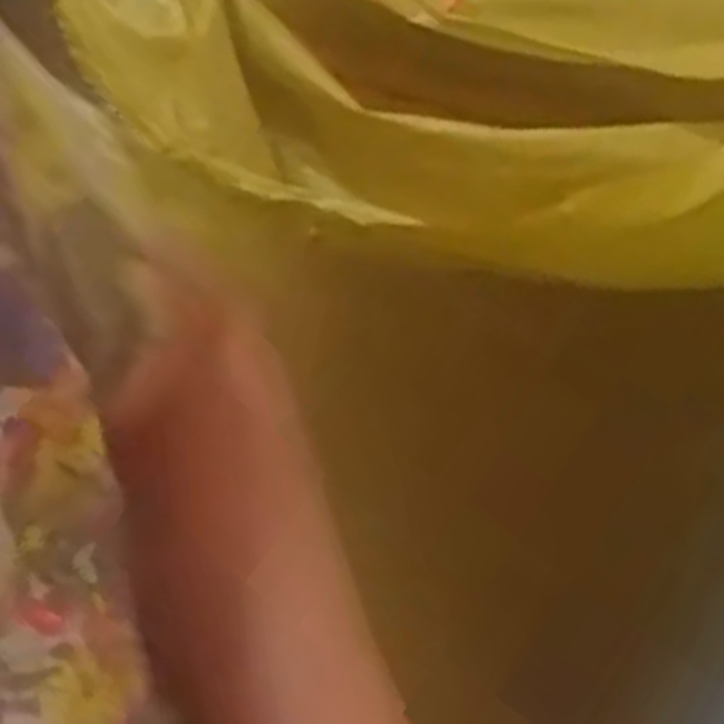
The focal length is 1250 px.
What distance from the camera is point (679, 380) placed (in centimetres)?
63.0

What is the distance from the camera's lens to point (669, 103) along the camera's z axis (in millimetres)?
523

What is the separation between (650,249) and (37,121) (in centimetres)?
27.9

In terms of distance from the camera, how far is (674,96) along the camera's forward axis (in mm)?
524

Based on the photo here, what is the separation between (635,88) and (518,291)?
0.559 ft

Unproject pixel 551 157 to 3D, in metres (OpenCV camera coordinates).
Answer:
(0.082, -0.089, 0.536)

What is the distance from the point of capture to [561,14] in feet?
1.839

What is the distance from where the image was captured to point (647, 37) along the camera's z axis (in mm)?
549

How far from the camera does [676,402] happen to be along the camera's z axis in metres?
0.635

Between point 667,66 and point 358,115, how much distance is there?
147 millimetres

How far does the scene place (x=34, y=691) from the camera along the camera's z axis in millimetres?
254

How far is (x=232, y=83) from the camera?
0.600 m

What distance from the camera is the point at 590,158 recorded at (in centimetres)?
52.7

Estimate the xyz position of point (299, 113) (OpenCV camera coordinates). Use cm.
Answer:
(-3.1, -12.4, 62.1)

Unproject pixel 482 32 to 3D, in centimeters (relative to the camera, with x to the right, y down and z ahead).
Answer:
(5.6, -15.3, 57.2)
